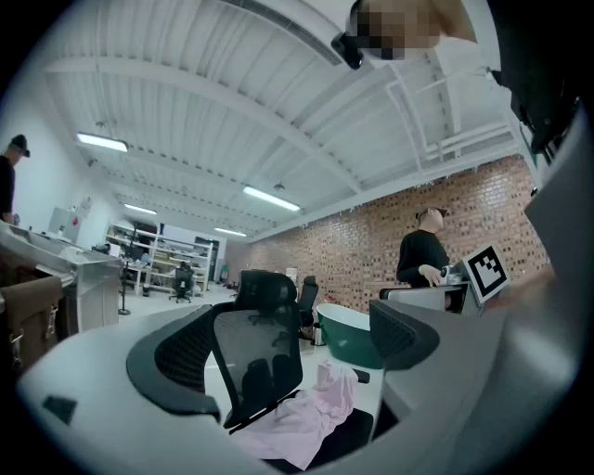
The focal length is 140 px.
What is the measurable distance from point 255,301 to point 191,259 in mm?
5507

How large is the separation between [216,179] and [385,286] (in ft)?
11.946

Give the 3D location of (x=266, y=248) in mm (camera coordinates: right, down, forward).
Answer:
(-1061, 471, 5135)

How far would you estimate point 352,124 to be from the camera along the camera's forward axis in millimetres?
1441

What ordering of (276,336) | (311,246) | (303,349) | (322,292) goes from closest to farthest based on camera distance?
(276,336), (303,349), (322,292), (311,246)

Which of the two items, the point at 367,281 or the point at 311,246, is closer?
the point at 367,281

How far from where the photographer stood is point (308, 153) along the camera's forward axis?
1806mm

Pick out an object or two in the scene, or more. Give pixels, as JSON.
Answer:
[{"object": "garment", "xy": [302, 422]}]

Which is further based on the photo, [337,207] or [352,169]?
[337,207]

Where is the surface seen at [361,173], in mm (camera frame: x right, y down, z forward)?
(1214, -1151, 2311)

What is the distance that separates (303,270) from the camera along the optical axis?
10.927 ft

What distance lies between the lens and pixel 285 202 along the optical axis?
8.967 feet

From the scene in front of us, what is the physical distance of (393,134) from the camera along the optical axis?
4.663ft

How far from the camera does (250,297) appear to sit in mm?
532

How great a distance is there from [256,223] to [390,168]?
13.995ft

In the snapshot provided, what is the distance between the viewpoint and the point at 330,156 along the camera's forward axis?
200.2 centimetres

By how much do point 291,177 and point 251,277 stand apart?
8.049ft

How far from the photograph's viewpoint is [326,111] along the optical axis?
1.321 m
